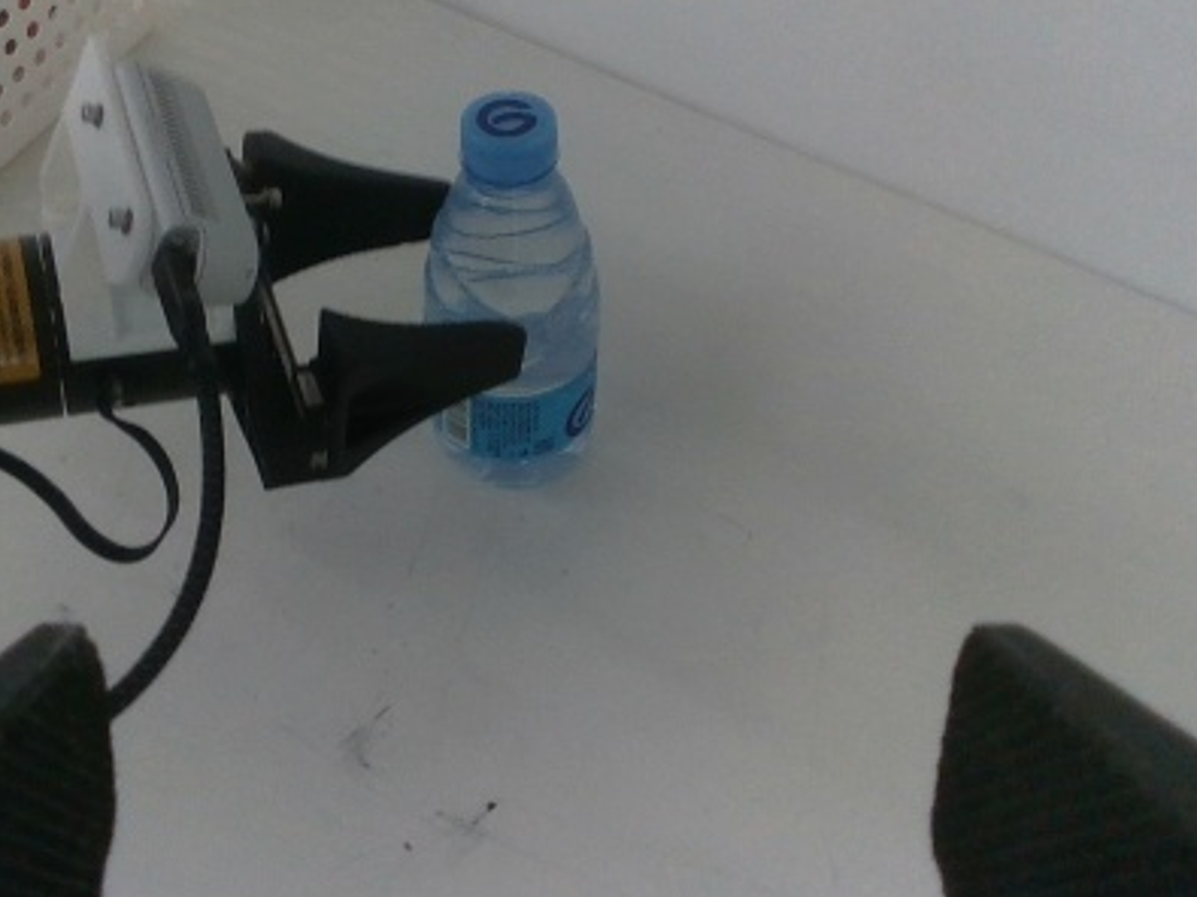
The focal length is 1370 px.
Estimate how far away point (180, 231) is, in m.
0.336
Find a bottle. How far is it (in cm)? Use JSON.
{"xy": [507, 268], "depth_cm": 45.4}
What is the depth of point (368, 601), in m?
0.523
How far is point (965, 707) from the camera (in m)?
0.113
